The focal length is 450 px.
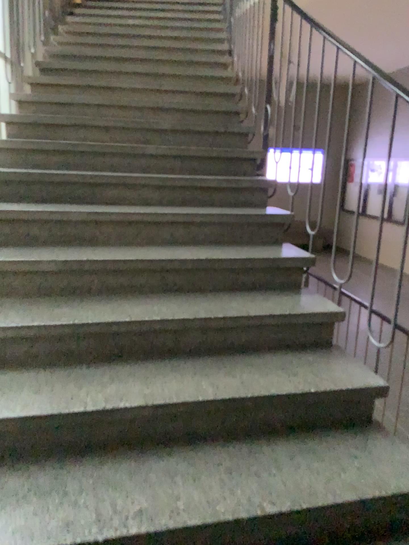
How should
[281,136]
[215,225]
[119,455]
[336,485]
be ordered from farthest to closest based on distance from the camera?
[281,136], [215,225], [119,455], [336,485]

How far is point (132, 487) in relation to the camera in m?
1.21

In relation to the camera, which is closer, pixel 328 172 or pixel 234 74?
pixel 328 172

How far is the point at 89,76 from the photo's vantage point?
3.44 m

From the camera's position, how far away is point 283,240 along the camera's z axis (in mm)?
2240

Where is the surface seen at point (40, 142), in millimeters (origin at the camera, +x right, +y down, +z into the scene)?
(-948, -720, 2598)

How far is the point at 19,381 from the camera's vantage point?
145cm

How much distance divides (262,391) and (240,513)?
1.23 ft

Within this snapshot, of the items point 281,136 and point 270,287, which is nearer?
point 270,287

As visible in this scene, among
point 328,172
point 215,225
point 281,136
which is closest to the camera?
point 328,172

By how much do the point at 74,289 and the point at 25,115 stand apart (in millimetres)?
1558

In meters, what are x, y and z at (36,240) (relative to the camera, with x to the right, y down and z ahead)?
(-0.77, -0.12, 2.05)

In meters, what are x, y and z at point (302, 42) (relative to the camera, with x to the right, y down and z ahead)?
(0.53, -1.20, 2.40)

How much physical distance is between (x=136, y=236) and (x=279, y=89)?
1.20 metres

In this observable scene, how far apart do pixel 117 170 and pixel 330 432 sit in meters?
1.75

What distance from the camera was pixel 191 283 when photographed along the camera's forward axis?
1.91 metres

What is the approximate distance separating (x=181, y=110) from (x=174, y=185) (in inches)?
36.4

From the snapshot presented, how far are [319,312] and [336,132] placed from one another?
750 millimetres

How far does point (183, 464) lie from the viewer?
1312mm

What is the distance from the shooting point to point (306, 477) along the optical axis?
127 cm

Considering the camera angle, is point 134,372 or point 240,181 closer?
point 134,372

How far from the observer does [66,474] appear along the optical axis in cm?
125

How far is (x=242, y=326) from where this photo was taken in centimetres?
167
